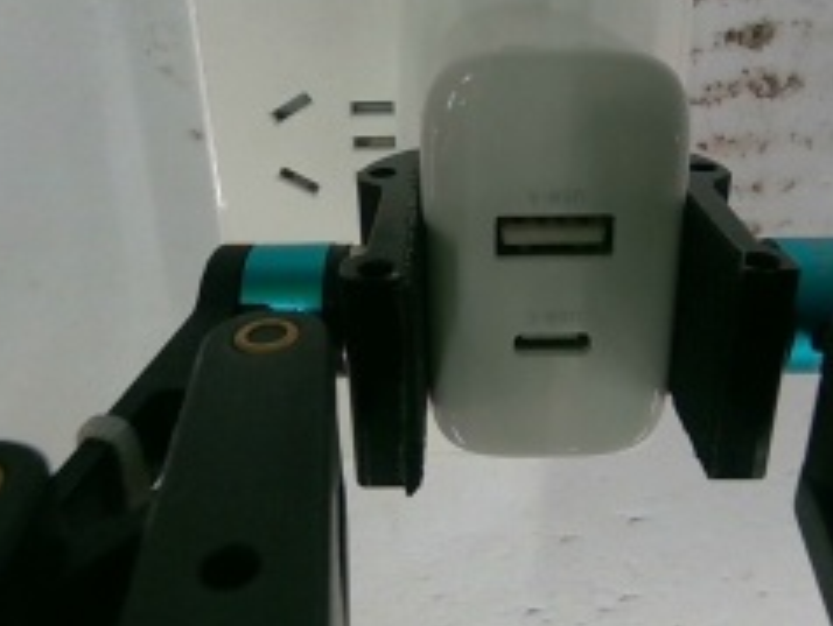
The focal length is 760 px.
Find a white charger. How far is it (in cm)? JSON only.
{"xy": [558, 117], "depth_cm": 8.8}
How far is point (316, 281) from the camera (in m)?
0.089
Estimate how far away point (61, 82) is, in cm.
16.1
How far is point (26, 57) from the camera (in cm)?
15.9
